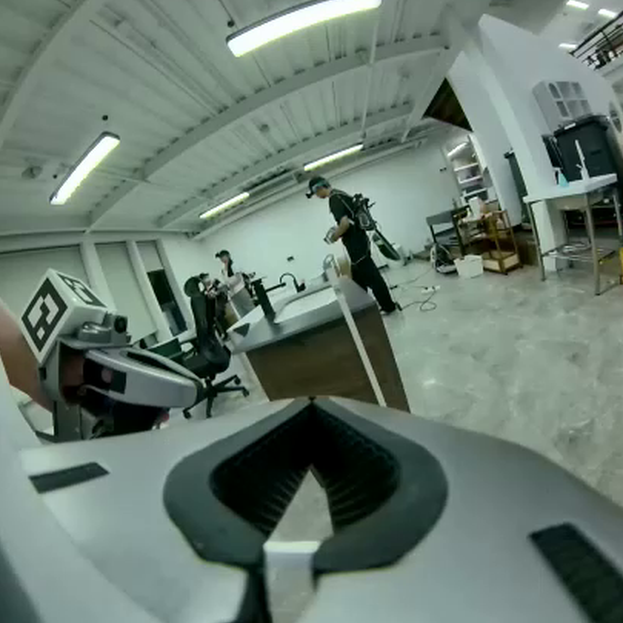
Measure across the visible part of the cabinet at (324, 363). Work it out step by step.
Actual span ≈ 46.1 cm
Edge pixels: (262, 389), (388, 338)
Span in pixels = √((388 − 262)² + (389 − 338)²) = 136 px
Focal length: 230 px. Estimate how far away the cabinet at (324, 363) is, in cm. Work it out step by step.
Depth = focal length × actual span ÷ span in pixels = 230 × 46.1 ÷ 136 = 78.0 cm
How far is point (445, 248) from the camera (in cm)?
340.8
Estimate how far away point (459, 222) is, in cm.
286.0
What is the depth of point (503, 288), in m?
1.92
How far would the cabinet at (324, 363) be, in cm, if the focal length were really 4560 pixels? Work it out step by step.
Depth = focal length × actual span ÷ span in pixels = 4560 × 46.1 ÷ 136 = 1545.7 cm
